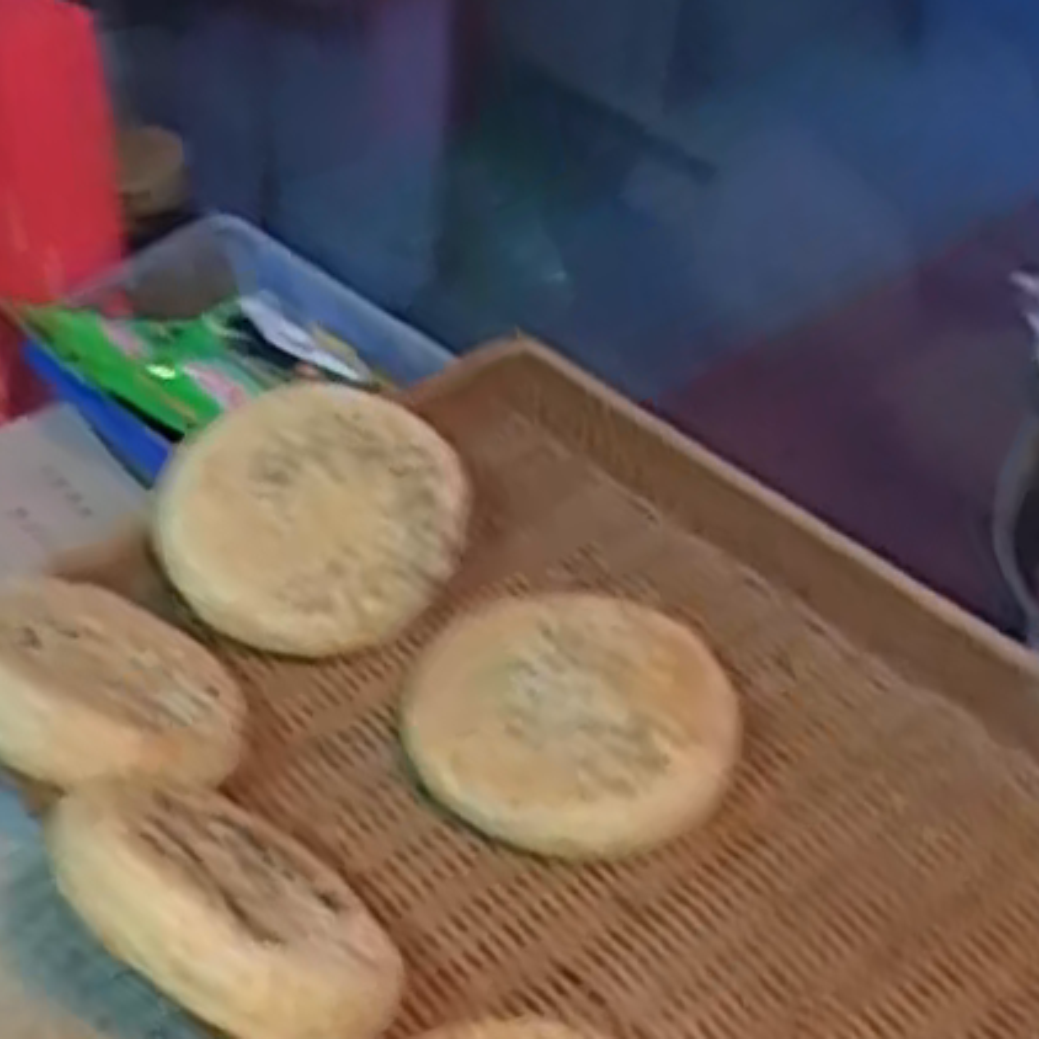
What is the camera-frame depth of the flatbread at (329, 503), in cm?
67.1
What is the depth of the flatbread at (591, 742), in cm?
60.2
